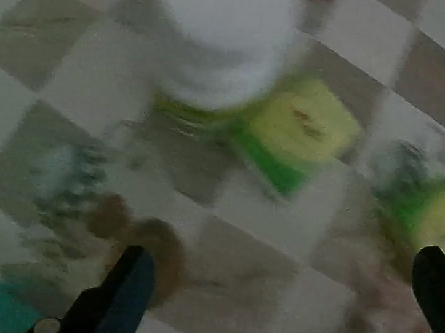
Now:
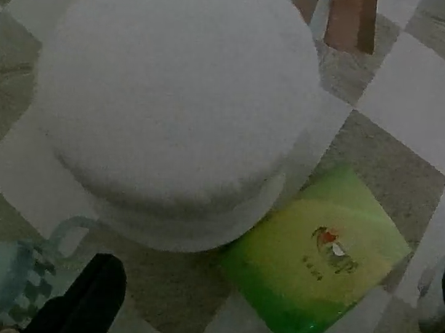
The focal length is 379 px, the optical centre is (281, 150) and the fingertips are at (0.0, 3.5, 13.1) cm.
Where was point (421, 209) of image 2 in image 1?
[370, 109]
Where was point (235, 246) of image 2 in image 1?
[240, 125]
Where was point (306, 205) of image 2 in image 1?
[288, 99]
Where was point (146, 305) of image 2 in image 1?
[177, 180]
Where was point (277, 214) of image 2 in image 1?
[268, 104]
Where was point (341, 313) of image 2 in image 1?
[317, 171]
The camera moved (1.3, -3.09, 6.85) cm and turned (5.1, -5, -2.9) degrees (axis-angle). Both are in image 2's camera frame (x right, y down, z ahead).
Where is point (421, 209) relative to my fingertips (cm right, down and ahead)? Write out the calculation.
In image 1: (370, 109)
Lens distortion: too large to triangulate
Estimated depth ~ 17.4 cm
Right of the camera ~ 6.8 cm
Down from the camera ~ 2.8 cm
From the fingertips = (right, down, depth) - fingertips = (6.8, 2.8, 17.4) - (0.0, 3.5, 13.1) = (6.8, -0.7, 4.3) cm
Is that point where the fingertips would close? no
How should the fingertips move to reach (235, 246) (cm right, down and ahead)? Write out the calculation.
In image 1: (240, 125)
Lens distortion: small
Corrected for the turn = (240, 125) rotated by (-5.1, 5, 2.9) degrees = (274, 158)
Shift in y = 158 - 246 = -88 px
Pixels from centre = 158 - 150 = 8 px
Depth = (focal length * move down - pixels from centre * move ahead) / shift = (379 * (-3.09) - 8 * 6.85) / (-88) = (-1171.11 - 54.8) / (-88) = -1225.91 / (-88) = 13.9 cm
Right of the camera = (x - centre x) * depth / focal length = (235 - 281) * 13.9 / 379 = -1.7 cm
Down from the camera = (y - centre y) * depth / focal length = (246 - 150) * 13.9 / 379 = 3.5 cm
From the fingertips = (right, down, depth) - fingertips = (-1.7, 3.5, 13.9) - (0.0, 3.5, 13.1) = (-1.7, 0.0, 0.8) cm
Is that point where the fingertips would close? maybe
